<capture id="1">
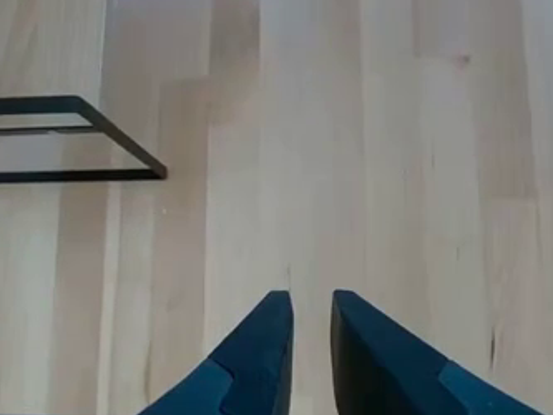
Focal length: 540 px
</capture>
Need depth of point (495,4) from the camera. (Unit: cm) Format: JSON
{"answer_cm": 49.1}
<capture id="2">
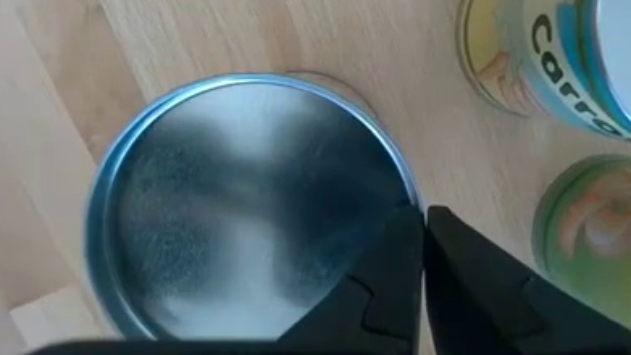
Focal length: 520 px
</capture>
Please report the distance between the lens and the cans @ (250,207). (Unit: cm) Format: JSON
{"answer_cm": 12.7}
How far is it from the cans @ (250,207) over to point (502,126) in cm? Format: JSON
{"answer_cm": 12.4}
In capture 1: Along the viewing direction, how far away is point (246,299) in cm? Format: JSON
{"answer_cm": 46.5}
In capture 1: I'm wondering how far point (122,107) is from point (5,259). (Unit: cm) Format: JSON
{"answer_cm": 18.1}
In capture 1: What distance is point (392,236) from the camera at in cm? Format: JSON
{"answer_cm": 46.2}
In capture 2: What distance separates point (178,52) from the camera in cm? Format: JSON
{"answer_cm": 19.4}
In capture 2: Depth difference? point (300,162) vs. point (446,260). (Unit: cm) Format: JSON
{"answer_cm": 4.5}
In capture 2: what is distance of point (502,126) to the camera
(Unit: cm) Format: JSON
{"answer_cm": 20.6}
